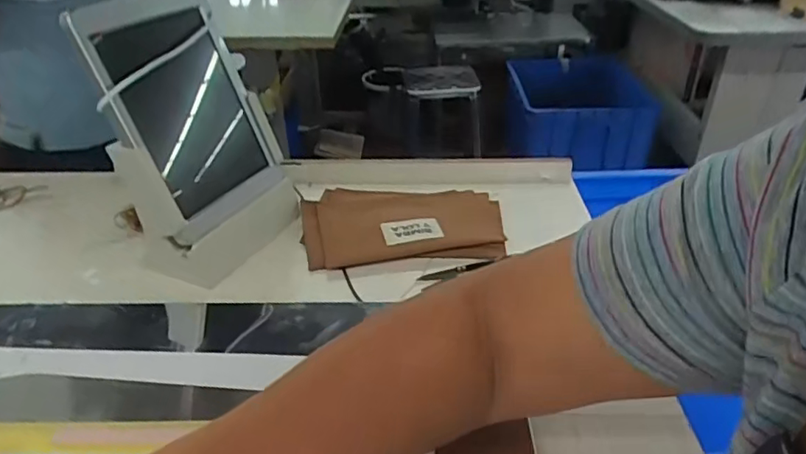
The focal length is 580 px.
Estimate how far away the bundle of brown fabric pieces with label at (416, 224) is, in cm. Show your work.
Edge pixels: (303, 231), (501, 218)
True size ≈ 21.3 cm
Apparent size = √((501 - 303)² + (231 - 218)²) = 198 px
Depth = focal length · true size / apparent size = 580 · 21.3 / 198 = 62.4 cm
